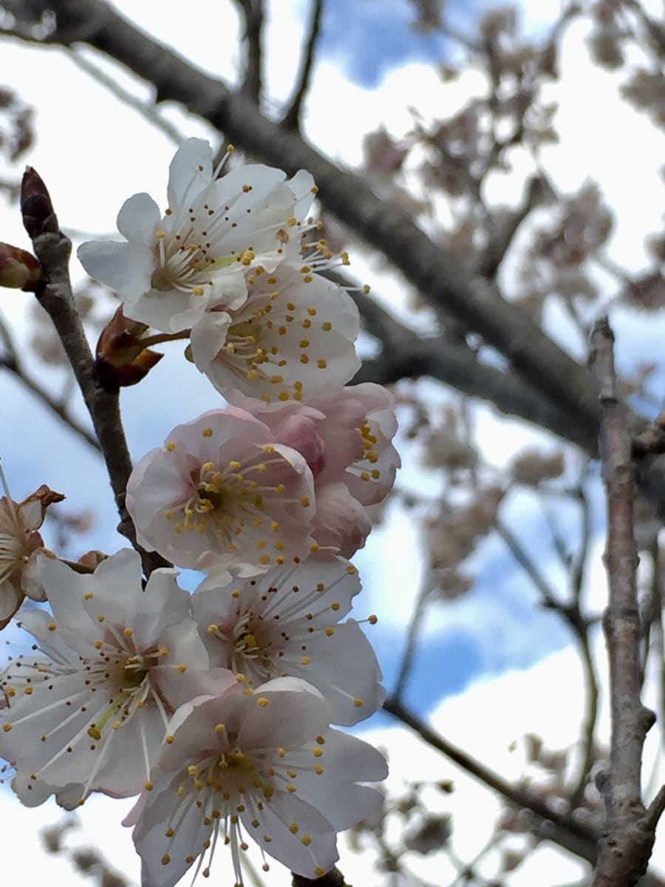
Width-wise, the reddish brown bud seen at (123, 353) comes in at 0.008m.
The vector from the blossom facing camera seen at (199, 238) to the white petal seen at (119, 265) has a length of 0.019m.
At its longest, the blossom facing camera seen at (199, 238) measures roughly 0.031m.
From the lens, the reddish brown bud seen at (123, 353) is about 0.174m away.
